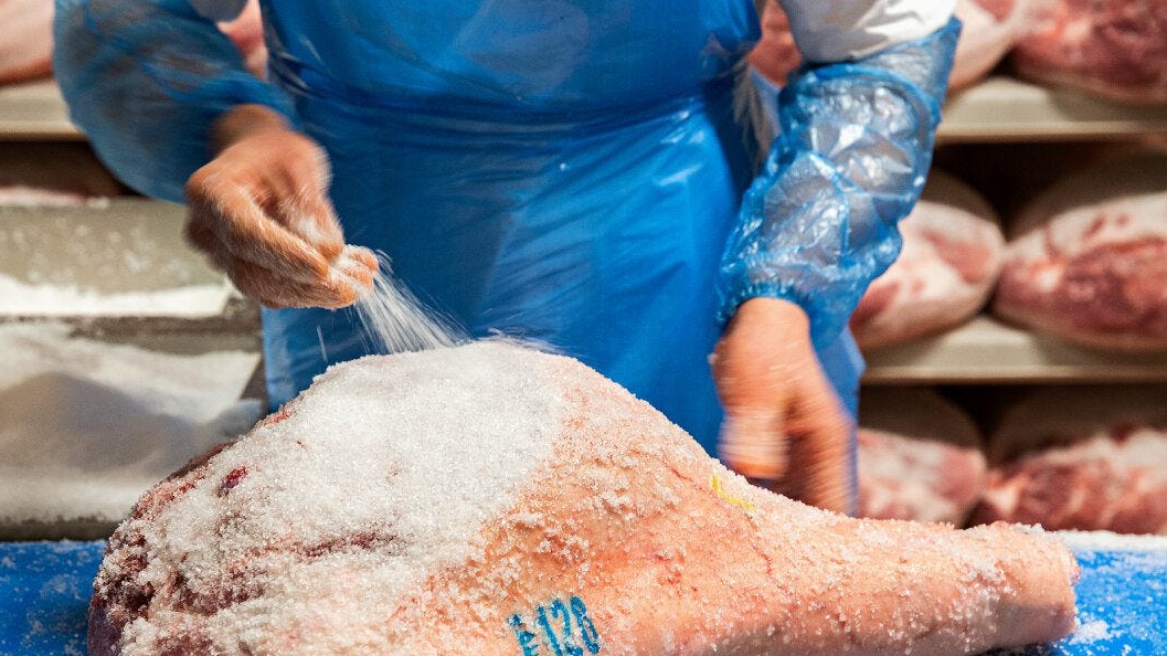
From the camera's point of view, is the blue plastic sleeve at pixel (839,181) more than 10ft away?
nope
which is deeper point (267,273) or point (1105,22)
point (1105,22)
camera to point (329,560) distance pls
roughly 4.2ft
How far does point (345,627) lie from the point of view of this shot?
roughly 4.1ft
